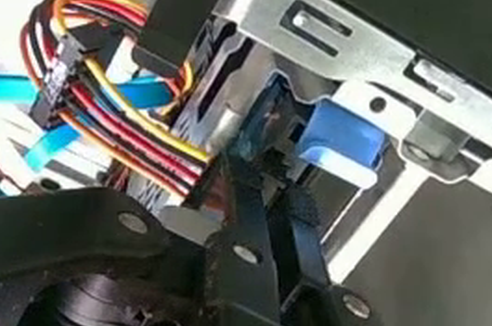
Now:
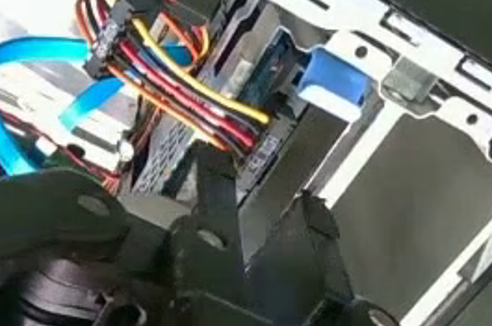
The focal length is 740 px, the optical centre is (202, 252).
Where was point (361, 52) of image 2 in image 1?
[377, 105]
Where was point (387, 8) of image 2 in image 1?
[412, 54]
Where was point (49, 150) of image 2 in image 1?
[13, 193]
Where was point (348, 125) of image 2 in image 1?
[359, 190]
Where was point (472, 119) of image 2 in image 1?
out of view
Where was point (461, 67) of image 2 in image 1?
out of view
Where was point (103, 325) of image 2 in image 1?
on the gripper
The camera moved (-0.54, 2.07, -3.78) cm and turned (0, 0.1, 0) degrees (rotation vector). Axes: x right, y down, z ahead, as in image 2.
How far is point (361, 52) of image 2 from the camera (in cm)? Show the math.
Match in image 1: (377, 105)
Lens distortion: small
Corrected for the turn = (377, 105) rotated by (0, -0.1, 0) degrees = (376, 105)
Shift in y = 105 - 52 = 53 px
Pixels from centre = 105 - 252 = -147 px
Depth = (focal length * move down - pixels from centre * move ahead) / shift = (740 * 2.07 - (-147) * (-3.78)) / 53 = (1531.8 - 555.66) / 53 = 976.14 / 53 = 18.4 cm
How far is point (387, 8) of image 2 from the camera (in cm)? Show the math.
Match in image 1: (412, 54)
Lens distortion: small
Corrected for the turn = (412, 54) rotated by (0, -0.1, 0) degrees = (411, 54)
Shift in y = 54 - 8 = 46 px
Pixels from centre = 54 - 252 = -198 px
Depth = (focal length * move down - pixels from centre * move ahead) / shift = (740 * 2.07 - (-198) * (-3.78)) / 46 = (1531.8 - 748.44) / 46 = 783.36 / 46 = 17.0 cm
